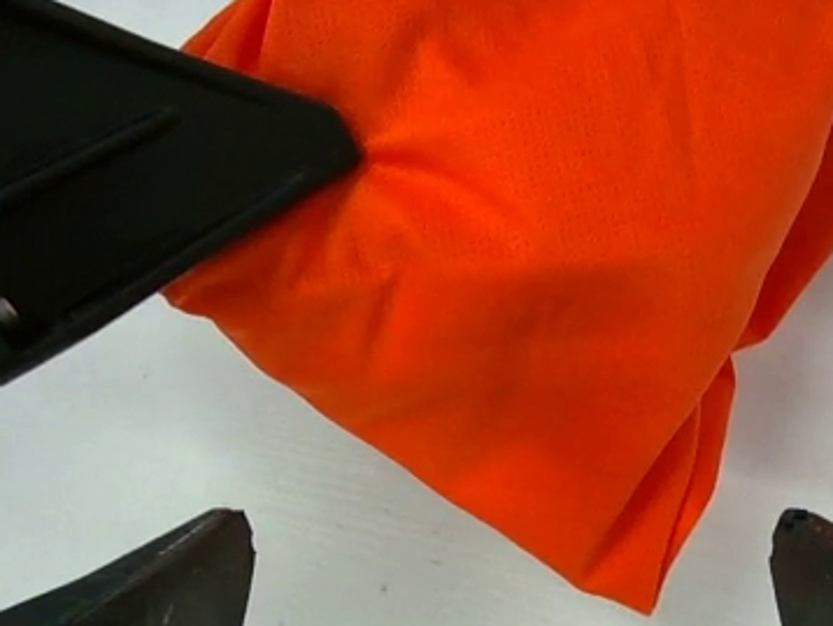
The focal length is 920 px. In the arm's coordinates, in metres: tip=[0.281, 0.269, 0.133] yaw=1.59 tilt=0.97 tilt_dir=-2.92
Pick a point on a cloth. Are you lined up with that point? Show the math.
Cloth: at (631, 80)
Where the gripper would land if it went straight down: (576, 519)
Error right in the picture ≈ 0.020 m
Error up in the picture ≈ 0.082 m
Picture right, in the arm's axes = (cos(yaw), sin(yaw)) = (cos(1.59), sin(1.59)) = (-0.019, 1.000)
Picture up, in the arm's axes = (-sin(yaw), cos(yaw)) = (-1.000, -0.019)
Move = error right × picture right + error up × picture up = 0.020 × (-0.019, 1.000) + 0.082 × (-1.000, -0.019) = (-0.082, 0.018) m
Goal = tip + move = (0.281, 0.269) + (-0.082, 0.018) = (0.199, 0.287) m
Distance to move = √((-0.082)² + 0.018²) = 0.084 m
Lined up (within 0.02 m)? 0.084 ≥ 0.02, so no
